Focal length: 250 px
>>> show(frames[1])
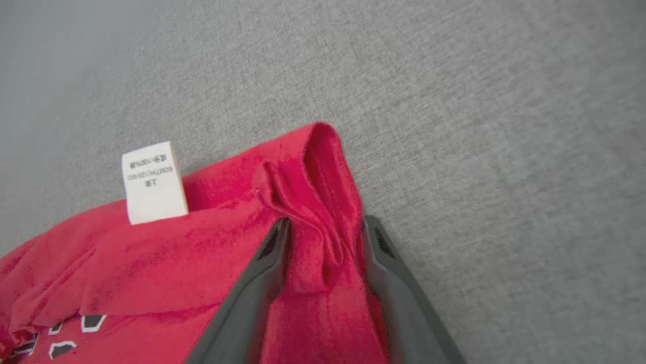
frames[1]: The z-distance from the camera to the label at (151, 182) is 104 mm.
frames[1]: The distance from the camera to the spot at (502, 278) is 72 mm.
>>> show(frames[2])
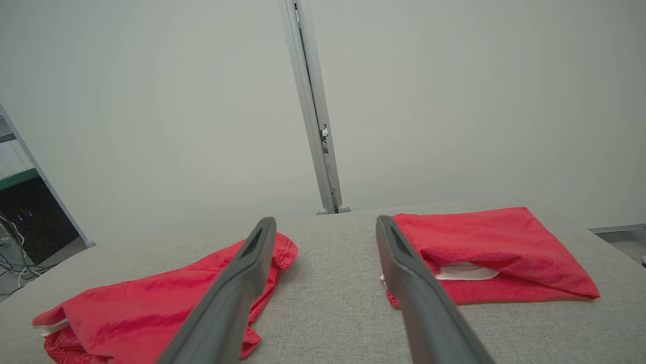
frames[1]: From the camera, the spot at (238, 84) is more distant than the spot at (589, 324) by 63 mm.
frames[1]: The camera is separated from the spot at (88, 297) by 113 mm.
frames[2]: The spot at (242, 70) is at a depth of 658 mm.
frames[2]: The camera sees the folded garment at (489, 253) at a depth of 251 mm.
